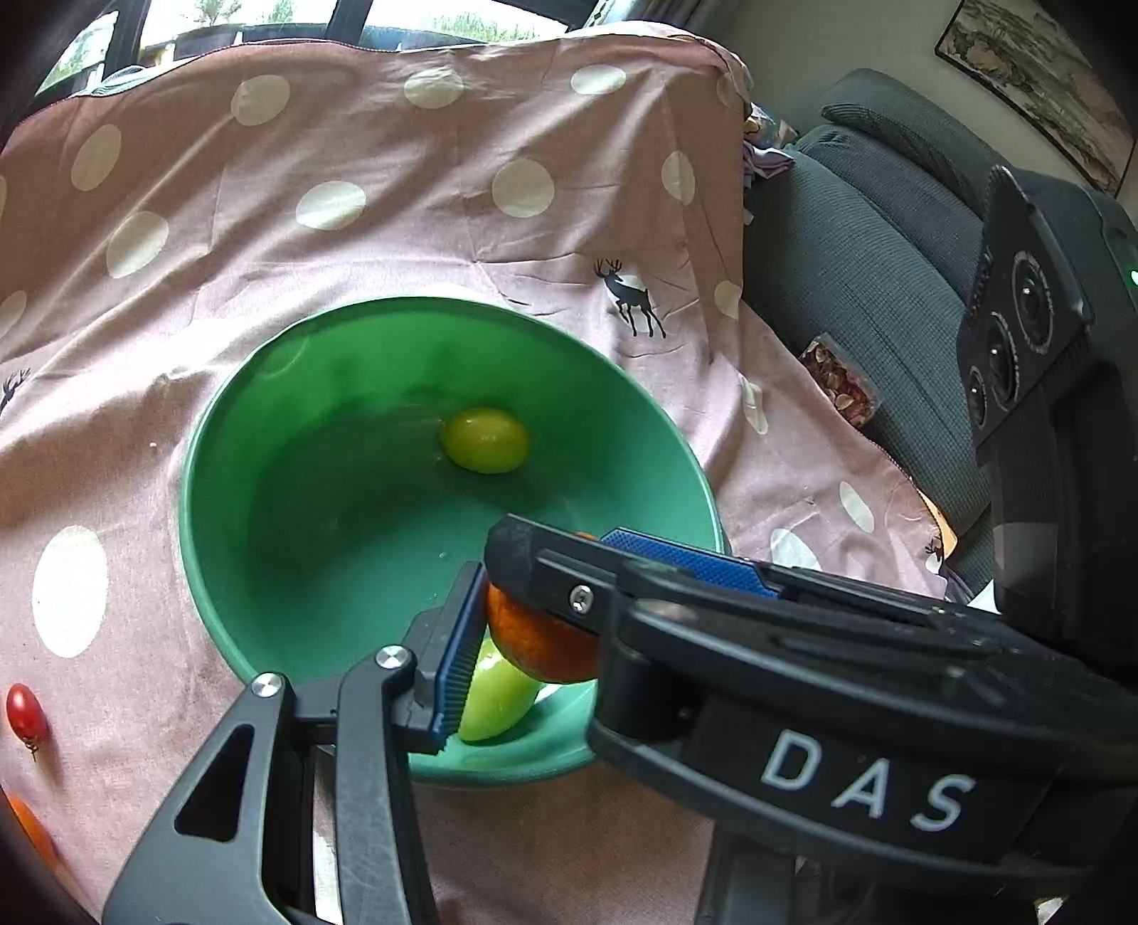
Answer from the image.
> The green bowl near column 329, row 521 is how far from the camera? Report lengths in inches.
The green bowl near column 329, row 521 sits about 7.0 in away.
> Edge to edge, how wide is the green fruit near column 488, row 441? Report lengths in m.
Something like 0.046 m.
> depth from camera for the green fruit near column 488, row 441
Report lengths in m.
Estimated at 0.218 m.
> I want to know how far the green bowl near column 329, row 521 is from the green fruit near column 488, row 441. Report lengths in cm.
About 8.9 cm apart.
